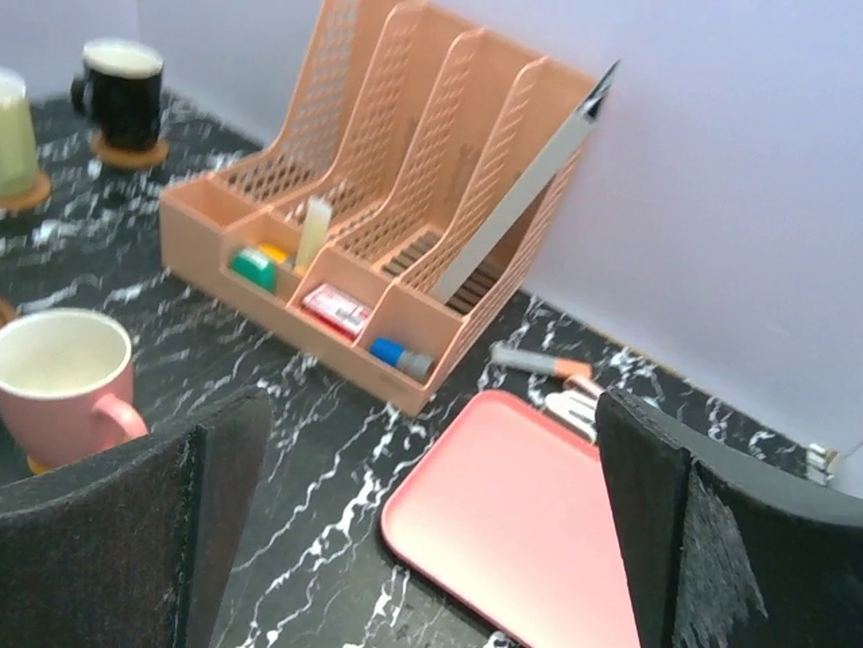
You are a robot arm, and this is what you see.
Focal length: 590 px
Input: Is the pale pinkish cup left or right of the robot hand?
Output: Left.
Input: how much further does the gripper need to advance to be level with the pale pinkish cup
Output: About 0.172 m.
